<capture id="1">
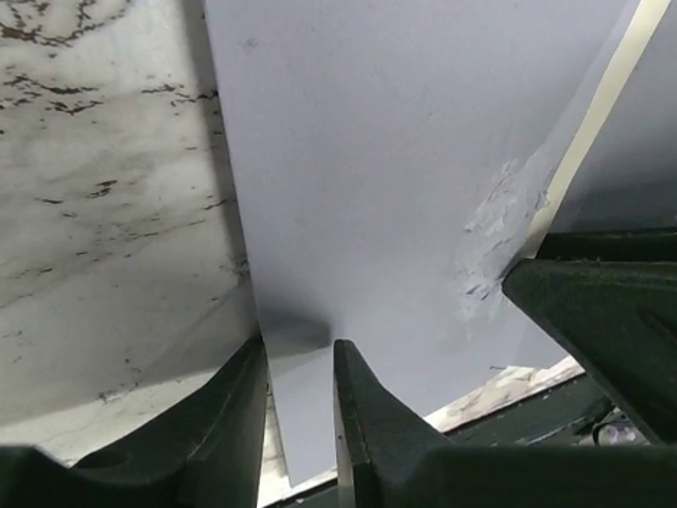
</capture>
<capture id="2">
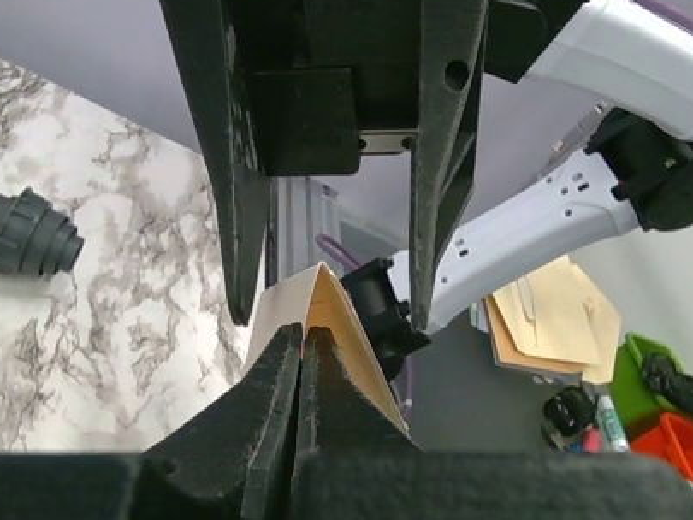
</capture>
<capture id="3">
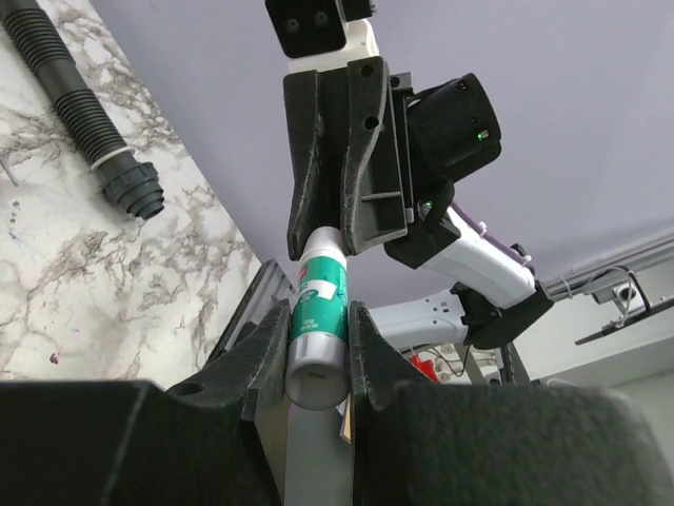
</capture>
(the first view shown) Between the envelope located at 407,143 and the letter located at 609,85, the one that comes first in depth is the envelope.
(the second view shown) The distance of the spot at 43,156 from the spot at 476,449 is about 55 centimeters.
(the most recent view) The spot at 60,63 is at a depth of 48 centimeters.
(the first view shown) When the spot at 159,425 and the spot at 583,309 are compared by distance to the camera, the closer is the spot at 159,425.
